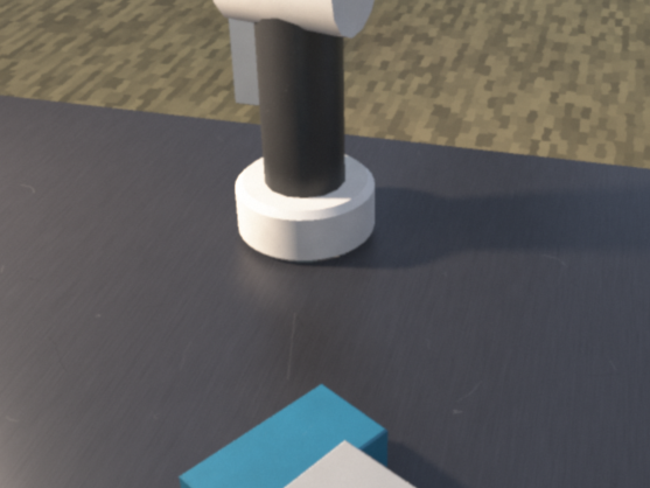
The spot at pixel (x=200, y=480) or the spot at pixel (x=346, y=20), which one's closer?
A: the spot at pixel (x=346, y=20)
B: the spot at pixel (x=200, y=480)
B
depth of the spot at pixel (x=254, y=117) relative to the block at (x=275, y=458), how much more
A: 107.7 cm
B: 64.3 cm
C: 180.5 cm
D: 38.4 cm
C
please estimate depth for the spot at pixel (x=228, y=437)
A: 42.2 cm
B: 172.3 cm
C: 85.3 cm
A
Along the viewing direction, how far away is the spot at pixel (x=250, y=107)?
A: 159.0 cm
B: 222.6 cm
B
